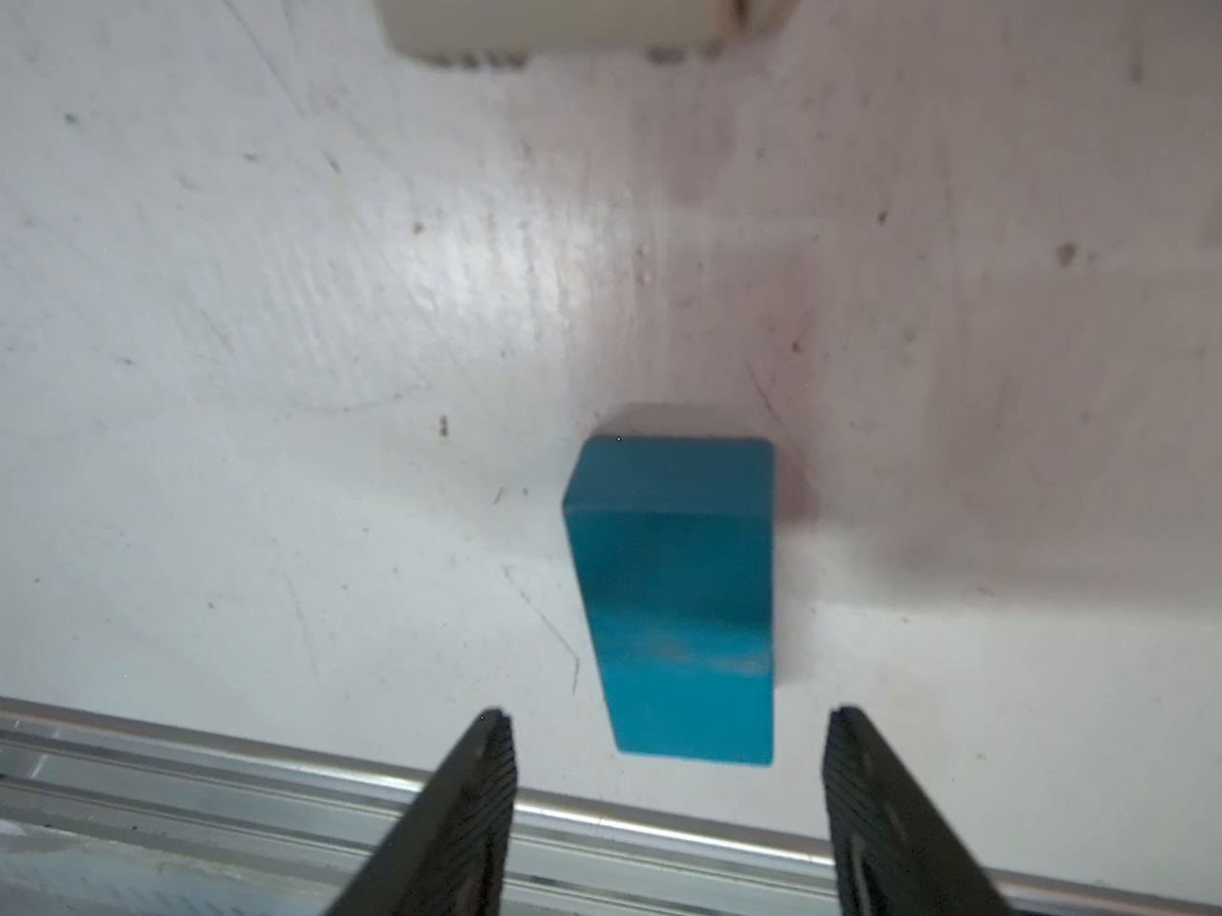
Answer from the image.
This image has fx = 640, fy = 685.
Is the lone blue block's width bigger than 2 inches? Format: JSON Answer: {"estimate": false}
Find the depth of the lone blue block. Measure in inches. Format: JSON Answer: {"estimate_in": 3.7}
